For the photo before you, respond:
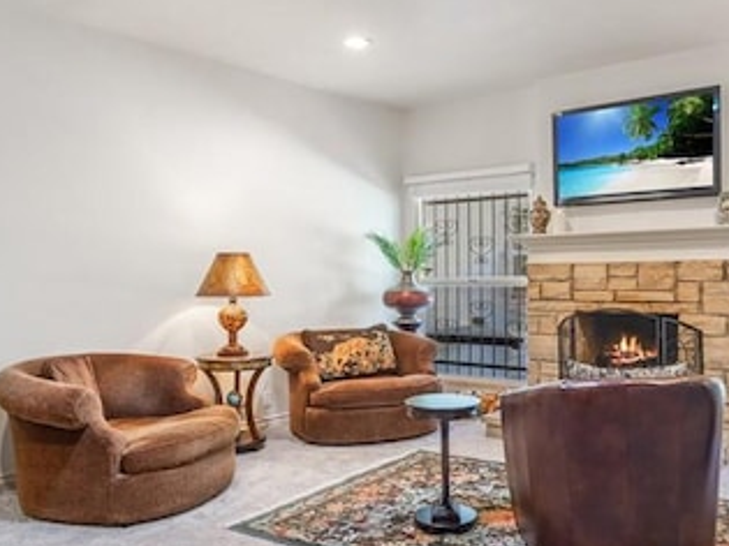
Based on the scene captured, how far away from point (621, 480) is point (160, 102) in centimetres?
369

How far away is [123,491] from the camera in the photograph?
10.8 ft

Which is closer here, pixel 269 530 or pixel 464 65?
pixel 269 530

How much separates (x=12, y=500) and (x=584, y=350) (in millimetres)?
3603

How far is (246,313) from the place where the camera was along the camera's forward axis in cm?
505

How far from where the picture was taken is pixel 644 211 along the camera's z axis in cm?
487

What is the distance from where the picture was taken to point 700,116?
457 centimetres

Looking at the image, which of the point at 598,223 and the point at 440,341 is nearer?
the point at 598,223

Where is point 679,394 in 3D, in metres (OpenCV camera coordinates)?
(1.02, 0.39, 2.24)

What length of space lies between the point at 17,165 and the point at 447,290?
3.52 m

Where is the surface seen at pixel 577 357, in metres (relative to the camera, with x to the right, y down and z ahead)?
(1.52, 0.60, 5.01)

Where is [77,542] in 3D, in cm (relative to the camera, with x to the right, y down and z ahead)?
(-120, 114, 310)

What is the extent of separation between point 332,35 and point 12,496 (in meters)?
3.14

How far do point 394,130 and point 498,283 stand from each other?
168 cm

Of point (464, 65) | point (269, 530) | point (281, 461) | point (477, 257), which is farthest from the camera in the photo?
point (477, 257)

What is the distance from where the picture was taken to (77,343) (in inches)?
170

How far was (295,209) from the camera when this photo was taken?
18.3ft

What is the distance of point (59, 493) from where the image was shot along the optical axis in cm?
335

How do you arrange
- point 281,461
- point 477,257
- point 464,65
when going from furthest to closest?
point 477,257 → point 464,65 → point 281,461

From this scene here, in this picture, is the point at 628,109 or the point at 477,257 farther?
the point at 477,257

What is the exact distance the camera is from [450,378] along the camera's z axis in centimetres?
617

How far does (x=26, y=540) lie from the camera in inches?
124

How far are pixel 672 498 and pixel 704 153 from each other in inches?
118
